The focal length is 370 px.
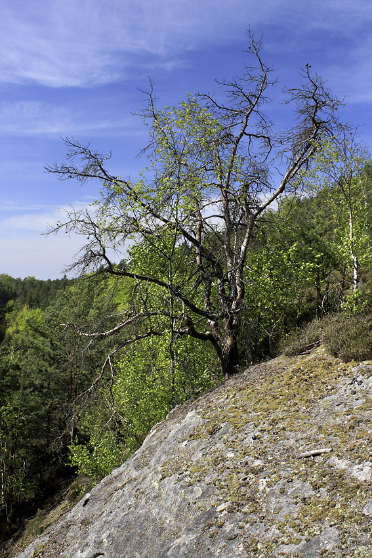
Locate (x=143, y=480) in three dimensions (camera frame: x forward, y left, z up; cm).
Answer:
(684, 80, -375)

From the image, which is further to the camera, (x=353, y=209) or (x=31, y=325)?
(x=31, y=325)

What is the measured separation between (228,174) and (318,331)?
213 inches

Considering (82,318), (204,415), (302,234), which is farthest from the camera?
(82,318)

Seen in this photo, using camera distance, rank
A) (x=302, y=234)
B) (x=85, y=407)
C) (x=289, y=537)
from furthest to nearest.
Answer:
1. (x=302, y=234)
2. (x=85, y=407)
3. (x=289, y=537)

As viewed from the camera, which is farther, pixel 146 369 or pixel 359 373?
pixel 146 369

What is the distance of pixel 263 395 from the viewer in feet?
23.5

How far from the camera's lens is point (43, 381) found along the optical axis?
2769 centimetres

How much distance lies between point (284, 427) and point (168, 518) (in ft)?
7.13

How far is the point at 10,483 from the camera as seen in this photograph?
82.0 feet

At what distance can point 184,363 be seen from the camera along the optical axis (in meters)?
13.0

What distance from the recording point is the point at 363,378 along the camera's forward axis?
19.6ft

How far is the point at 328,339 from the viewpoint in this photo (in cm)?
766

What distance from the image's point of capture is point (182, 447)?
277 inches

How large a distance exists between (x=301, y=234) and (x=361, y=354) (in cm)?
924

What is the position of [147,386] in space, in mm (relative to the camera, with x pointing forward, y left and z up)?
(15133, 1571, -4455)

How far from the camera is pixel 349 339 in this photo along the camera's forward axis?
7.01 m

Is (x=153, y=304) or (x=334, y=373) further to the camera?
(x=153, y=304)

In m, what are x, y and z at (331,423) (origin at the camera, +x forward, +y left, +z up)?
(5.30, -2.10, -2.08)

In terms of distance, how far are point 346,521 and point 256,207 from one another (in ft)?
32.1

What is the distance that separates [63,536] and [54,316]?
2275 centimetres

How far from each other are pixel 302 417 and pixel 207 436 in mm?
1899

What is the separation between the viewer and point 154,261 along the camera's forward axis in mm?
13898
